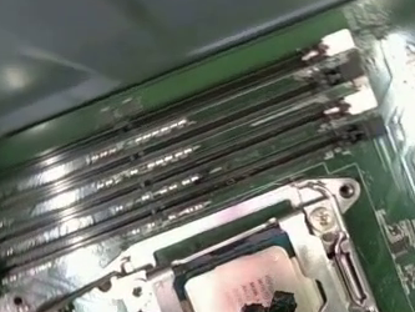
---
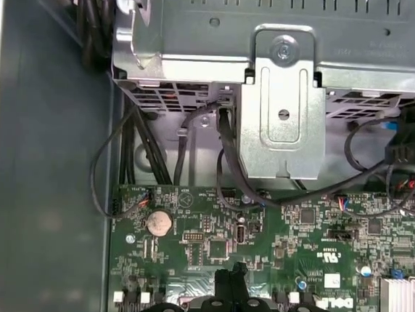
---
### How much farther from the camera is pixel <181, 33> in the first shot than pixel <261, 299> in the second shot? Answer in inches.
0.9

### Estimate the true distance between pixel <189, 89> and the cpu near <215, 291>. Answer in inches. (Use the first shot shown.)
2.8

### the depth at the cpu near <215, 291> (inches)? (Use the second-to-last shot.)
6.9

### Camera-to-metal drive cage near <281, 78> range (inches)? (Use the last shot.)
6.4

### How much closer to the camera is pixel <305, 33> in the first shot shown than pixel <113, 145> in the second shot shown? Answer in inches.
2.8

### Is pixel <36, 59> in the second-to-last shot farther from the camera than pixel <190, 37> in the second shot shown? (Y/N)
N.

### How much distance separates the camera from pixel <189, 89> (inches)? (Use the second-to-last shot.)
7.0

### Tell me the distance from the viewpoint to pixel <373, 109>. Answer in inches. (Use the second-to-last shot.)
6.3

